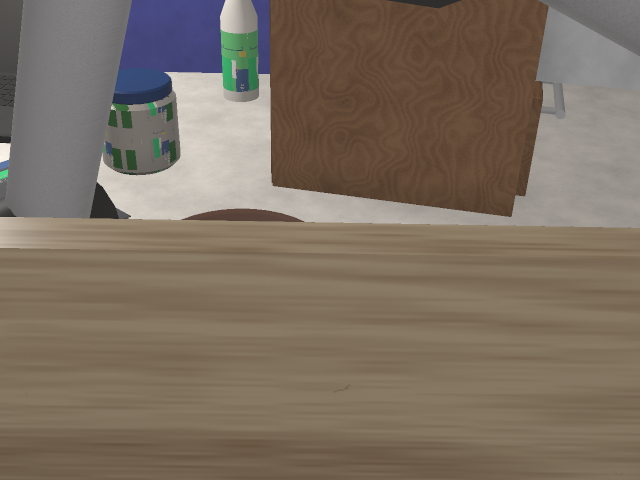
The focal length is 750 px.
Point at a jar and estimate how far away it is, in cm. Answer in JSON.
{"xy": [142, 123], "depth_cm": 82.0}
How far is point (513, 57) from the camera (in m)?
0.71
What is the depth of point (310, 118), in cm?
78.9
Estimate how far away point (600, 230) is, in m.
0.26
